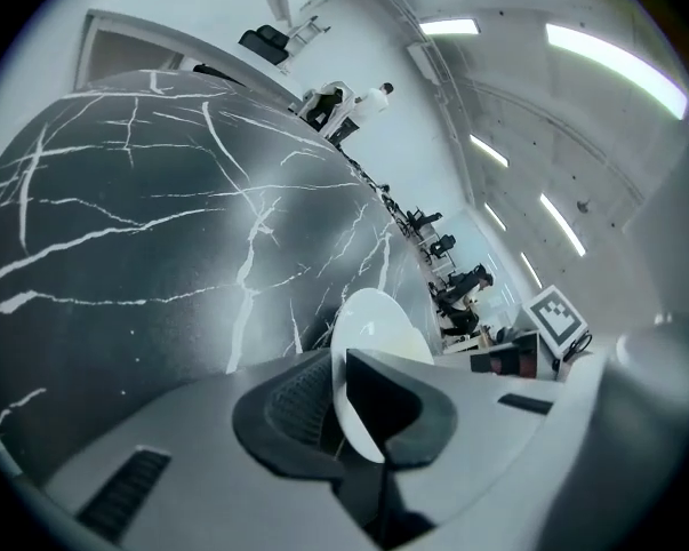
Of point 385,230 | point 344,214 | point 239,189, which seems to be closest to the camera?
point 239,189

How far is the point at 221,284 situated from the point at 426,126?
18.047 ft

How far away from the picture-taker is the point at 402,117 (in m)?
3.119

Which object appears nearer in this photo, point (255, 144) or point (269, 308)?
point (269, 308)

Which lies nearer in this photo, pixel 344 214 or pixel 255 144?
pixel 255 144

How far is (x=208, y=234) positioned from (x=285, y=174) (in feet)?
0.486

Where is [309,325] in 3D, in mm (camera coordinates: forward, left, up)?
(127, 27, -38)

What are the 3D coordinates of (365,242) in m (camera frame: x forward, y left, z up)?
(0.285, -0.035, 0.055)

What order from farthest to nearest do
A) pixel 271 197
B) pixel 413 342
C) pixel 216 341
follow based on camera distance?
pixel 413 342 → pixel 271 197 → pixel 216 341

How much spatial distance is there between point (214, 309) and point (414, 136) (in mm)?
5385

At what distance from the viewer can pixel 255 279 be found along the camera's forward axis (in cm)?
11.0

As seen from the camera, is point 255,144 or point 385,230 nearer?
point 255,144

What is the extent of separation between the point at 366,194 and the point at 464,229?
259.68 inches

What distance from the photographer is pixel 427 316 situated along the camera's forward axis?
1.232ft

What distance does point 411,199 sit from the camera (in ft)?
17.340

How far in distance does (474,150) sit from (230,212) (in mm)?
6489

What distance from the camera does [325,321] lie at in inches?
5.55

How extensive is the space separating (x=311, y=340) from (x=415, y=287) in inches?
13.16

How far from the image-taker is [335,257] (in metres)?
0.197

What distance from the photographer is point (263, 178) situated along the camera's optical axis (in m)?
0.162

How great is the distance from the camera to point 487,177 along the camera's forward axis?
167.95 inches

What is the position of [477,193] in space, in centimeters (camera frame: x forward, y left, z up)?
(481.2, -466.4, 280.9)

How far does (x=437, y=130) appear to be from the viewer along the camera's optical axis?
3445mm
